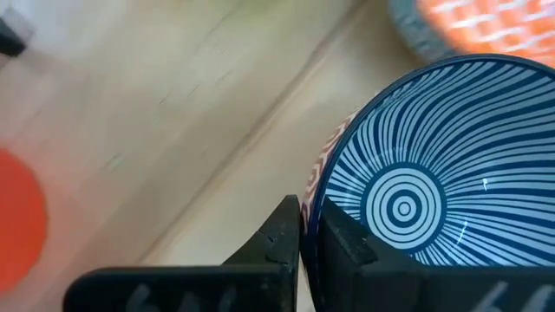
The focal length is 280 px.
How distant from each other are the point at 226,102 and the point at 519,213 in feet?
0.532

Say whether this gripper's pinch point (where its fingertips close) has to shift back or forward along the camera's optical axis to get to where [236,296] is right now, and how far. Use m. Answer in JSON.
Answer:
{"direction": "back", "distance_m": 0.074}

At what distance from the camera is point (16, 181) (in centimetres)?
17.4

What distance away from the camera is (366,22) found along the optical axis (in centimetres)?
18.0

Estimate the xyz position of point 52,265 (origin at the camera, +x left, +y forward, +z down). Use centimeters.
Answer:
(14.6, 17.8, 6.8)

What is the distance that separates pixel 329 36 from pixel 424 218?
122 millimetres

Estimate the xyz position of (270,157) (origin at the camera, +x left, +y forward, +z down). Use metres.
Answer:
(0.006, 0.180, -0.001)

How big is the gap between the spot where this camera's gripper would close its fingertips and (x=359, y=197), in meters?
0.032

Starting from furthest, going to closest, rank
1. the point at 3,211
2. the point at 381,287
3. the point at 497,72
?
the point at 3,211
the point at 497,72
the point at 381,287

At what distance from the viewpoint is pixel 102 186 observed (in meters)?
0.178

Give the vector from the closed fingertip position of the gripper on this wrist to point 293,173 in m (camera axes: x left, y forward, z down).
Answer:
(0.001, 0.071, -0.010)

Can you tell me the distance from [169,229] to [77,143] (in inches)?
3.15

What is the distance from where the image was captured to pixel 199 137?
17.9cm

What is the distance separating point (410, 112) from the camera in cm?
11.9

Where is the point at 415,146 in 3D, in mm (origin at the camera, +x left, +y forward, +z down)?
(-62, 127, -6)

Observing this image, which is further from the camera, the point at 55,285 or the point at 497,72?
the point at 55,285

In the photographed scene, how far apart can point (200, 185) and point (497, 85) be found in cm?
16.0

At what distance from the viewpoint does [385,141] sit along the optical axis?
12.4 cm

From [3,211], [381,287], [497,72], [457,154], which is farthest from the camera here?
[3,211]

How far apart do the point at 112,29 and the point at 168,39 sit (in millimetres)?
36

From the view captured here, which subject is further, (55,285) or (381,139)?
(55,285)

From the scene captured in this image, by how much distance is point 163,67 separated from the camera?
0.582 feet

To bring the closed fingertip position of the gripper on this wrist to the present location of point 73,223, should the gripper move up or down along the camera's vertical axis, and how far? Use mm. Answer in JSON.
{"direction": "down", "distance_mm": 22}

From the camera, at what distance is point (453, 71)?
0.107m

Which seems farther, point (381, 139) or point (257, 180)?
point (257, 180)

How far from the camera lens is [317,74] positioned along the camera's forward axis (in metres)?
0.180

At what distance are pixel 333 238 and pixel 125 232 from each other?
0.520 feet
